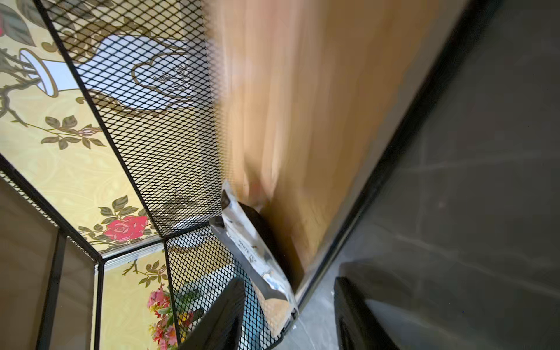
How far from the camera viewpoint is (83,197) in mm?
455

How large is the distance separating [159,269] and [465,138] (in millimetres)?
814

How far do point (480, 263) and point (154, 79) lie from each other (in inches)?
17.90

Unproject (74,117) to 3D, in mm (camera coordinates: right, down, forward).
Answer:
(-366, -95, 340)

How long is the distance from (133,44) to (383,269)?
425 millimetres

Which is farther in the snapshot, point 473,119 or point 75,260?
point 75,260

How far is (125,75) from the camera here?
331 mm

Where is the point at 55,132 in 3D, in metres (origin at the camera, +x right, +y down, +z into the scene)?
(-0.403, -0.071, 0.343)

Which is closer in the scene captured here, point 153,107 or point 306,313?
point 306,313

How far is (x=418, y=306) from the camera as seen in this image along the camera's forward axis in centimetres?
6.3

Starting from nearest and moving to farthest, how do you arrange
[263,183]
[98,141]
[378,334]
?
[378,334]
[263,183]
[98,141]

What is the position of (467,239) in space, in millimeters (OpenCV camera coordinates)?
(44, 14, 47)

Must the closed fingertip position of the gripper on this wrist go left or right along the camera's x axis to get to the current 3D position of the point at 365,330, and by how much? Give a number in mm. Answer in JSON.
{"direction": "right", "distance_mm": 25}

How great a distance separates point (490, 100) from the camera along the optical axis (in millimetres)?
38

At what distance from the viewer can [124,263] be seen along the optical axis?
0.64 meters

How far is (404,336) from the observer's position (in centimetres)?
7.1

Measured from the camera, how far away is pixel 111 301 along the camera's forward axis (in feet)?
1.89

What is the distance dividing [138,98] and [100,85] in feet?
0.17

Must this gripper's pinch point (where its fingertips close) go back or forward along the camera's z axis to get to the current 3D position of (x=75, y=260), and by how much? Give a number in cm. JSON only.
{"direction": "forward", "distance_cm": 8.4}

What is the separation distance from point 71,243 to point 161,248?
581 millimetres

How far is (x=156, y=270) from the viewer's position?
646mm

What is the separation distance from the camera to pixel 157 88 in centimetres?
36.6

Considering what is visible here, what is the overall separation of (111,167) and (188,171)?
159 millimetres

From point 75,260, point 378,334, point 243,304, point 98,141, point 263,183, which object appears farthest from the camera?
point 98,141

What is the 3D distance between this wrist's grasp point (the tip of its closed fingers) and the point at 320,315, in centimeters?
4.8

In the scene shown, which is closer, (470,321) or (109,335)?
(470,321)

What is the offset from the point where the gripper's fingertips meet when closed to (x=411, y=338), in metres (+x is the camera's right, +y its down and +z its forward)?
(0.043, 0.002, -0.027)
